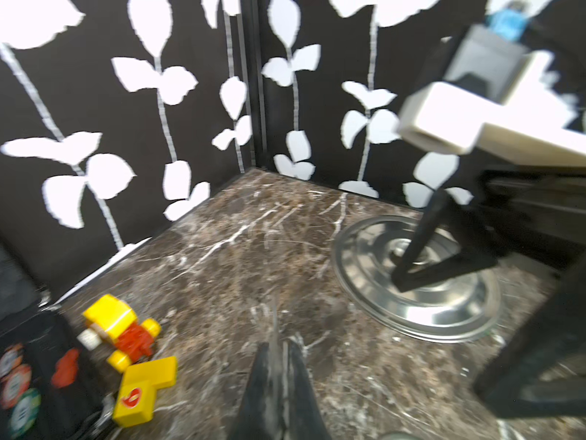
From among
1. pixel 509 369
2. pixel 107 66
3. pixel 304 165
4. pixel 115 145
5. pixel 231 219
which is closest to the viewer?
pixel 509 369

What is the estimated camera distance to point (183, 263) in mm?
454

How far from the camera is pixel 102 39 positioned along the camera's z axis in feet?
1.215

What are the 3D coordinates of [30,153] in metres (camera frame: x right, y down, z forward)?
(-0.380, -0.089, 0.331)

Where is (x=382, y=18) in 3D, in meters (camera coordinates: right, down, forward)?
(0.180, -0.383, 0.501)

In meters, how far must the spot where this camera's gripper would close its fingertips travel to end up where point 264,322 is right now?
0.287

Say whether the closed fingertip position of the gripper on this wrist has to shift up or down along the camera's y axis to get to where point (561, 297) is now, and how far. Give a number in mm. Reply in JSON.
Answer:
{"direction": "up", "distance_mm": 25}

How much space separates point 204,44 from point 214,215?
1.185 feet

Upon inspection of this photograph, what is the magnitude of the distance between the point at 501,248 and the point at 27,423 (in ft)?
1.513

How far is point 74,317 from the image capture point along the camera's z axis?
0.364m

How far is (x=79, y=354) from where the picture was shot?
29.4 cm

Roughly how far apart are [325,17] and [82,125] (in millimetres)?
527

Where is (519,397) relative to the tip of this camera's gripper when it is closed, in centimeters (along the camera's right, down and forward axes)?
(8.9, 1.3, 0.1)

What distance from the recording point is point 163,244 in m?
0.494

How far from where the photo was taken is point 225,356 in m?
0.328

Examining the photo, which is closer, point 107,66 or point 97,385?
point 97,385

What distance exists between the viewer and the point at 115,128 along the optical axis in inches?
16.57

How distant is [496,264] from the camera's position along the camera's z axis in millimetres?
173

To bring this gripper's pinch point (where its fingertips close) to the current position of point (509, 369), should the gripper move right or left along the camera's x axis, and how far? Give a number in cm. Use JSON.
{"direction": "right", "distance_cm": 8.2}

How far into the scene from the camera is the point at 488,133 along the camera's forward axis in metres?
0.118

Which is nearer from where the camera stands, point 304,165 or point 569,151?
point 569,151

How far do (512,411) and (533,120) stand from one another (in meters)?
0.109

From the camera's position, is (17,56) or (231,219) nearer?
(17,56)

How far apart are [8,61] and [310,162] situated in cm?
61.9

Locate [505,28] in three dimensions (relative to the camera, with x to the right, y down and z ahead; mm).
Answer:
(96, -81, 114)

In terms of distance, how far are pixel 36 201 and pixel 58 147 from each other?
8.2 centimetres

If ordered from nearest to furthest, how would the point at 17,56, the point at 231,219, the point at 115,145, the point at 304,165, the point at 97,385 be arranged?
the point at 97,385
the point at 17,56
the point at 115,145
the point at 231,219
the point at 304,165
